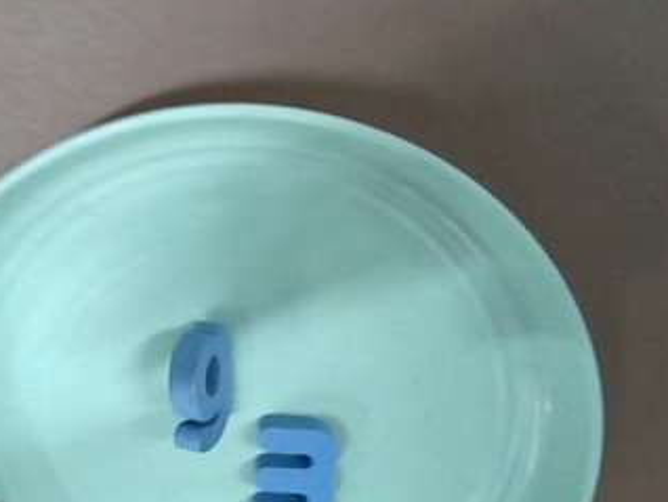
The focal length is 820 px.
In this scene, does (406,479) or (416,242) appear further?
(406,479)

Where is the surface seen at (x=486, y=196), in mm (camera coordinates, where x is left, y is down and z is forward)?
(-36, -13, 205)

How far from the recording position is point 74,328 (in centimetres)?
23.0

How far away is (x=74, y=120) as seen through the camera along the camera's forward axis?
8.49 inches

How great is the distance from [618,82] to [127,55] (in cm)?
13.1

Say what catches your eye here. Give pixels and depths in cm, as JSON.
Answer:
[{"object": "green plate", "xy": [13, 353], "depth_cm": 22.9}, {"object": "rounded light blue letter", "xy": [202, 385], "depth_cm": 22.0}]

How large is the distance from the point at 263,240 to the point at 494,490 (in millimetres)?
104

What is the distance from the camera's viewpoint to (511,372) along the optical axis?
240 mm

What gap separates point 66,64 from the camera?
0.211 meters

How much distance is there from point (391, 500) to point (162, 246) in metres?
0.108

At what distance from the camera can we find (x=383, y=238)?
0.227 meters

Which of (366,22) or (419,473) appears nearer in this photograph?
(366,22)

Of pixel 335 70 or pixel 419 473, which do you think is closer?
pixel 335 70

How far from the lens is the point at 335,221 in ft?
0.737

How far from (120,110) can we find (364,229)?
74mm

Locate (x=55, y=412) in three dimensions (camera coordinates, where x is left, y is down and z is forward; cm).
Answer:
(8.5, 4.9, 23.8)

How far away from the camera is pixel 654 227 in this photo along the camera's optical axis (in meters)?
0.241

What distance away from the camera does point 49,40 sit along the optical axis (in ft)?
0.683
